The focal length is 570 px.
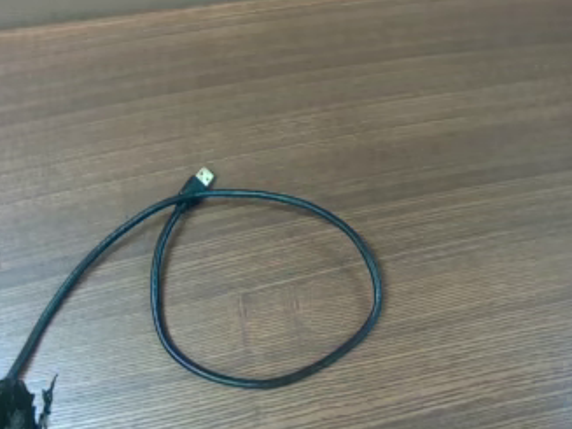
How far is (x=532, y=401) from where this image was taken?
359 mm

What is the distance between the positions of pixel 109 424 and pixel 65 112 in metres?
0.251

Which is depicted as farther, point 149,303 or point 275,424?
point 149,303

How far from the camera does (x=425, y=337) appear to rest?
380 mm

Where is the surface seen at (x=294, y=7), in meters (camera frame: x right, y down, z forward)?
(0.008, -0.191, 0.524)

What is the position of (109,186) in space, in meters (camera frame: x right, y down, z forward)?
(-0.134, -0.021, 0.438)

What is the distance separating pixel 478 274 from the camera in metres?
0.401

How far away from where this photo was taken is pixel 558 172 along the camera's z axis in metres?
0.440

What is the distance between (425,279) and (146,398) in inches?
8.04

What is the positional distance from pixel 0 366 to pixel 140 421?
0.330 feet

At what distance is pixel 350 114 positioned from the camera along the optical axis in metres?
0.467

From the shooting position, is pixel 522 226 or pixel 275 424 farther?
pixel 522 226

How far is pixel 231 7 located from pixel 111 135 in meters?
0.169

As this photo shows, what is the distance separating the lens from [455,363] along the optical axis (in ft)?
1.218

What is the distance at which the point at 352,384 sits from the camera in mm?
366

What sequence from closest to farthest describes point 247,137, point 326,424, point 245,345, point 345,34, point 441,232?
point 326,424 < point 245,345 < point 441,232 < point 247,137 < point 345,34

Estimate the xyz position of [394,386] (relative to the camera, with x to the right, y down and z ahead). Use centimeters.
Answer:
(7.1, 11.1, 36.5)

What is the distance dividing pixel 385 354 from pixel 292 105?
21.5 centimetres

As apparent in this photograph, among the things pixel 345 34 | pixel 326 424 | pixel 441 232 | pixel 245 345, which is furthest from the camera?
pixel 345 34

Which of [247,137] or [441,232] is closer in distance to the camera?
[441,232]

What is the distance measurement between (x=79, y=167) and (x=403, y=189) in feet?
0.822

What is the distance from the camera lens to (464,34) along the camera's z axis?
0.508 m

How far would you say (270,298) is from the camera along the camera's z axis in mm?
395
